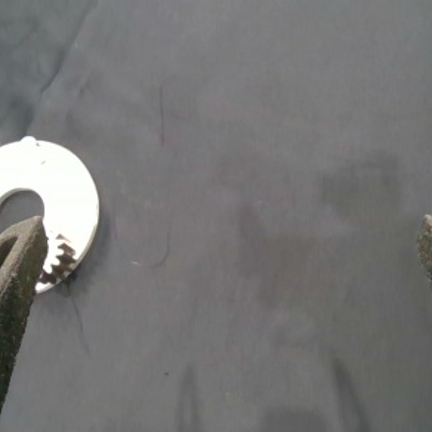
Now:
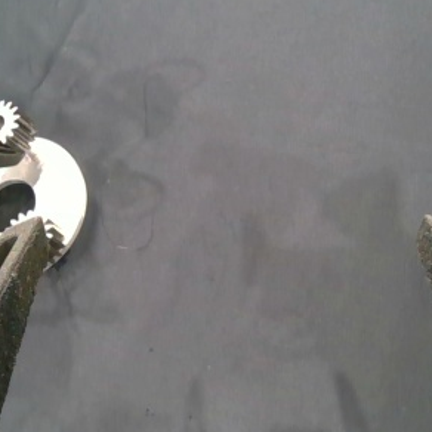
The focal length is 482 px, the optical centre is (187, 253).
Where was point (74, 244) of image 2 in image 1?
[85, 259]
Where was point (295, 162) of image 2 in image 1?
[320, 176]
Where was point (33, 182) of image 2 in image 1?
[42, 191]
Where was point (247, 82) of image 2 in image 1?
[271, 87]
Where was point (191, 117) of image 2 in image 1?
[210, 124]
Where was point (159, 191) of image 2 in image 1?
[175, 203]
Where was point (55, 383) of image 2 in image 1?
[64, 406]
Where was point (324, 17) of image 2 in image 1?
[354, 18]
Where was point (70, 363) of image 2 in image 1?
[80, 384]
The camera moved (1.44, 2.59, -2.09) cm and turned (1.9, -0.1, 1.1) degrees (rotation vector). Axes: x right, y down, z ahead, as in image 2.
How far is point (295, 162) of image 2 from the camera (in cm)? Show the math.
In image 1: (320, 176)
Lens distortion: small
Corrected for the turn = (320, 176) rotated by (-1.9, 0.1, -1.1) degrees = (319, 190)
Parallax in y = 190 - 162 = 28 px
Pixels from centre = 190 - 253 = -63 px
Depth = (focal length * move down - pixels from centre * move ahead) / parallax = (482 * 2.59 - (-63) * (-2.09)) / 28 = (1248.38 - 131.67) / 28 = 1116.71 / 28 = 39.9 cm
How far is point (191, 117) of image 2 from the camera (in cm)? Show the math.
In image 1: (210, 124)
Lens distortion: small
Corrected for the turn = (210, 124) rotated by (-1.9, 0.1, -1.1) degrees = (208, 141)
Parallax in y = 141 - 117 = 24 px
Pixels from centre = 141 - 253 = -112 px
Depth = (focal length * move down - pixels from centre * move ahead) / parallax = (482 * 2.59 - (-112) * (-2.09)) / 24 = (1248.38 - 234.08) / 24 = 1014.3 / 24 = 42.3 cm
